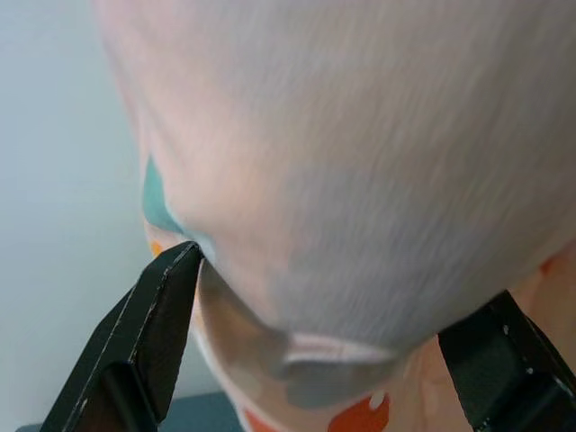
Range to pixel (265, 192), in centimeters? Round it.
Estimated at 6 cm.
Range to pixel (282, 377), in centimeters? Round it.
Estimated at 9 cm.
Range to pixel (338, 362), in centimeters? Round it.
Estimated at 7 cm.
